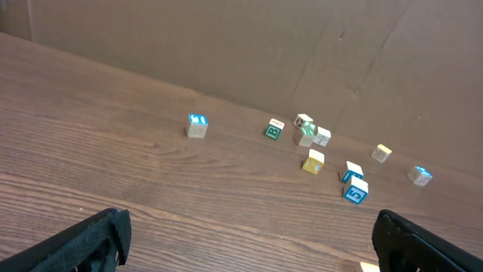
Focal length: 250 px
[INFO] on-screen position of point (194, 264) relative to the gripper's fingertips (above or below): below
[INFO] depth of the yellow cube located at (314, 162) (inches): 17.6
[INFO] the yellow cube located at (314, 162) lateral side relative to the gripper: right
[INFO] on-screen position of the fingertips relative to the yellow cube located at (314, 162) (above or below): below
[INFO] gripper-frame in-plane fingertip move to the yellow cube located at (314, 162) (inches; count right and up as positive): (5.1, -6.5)
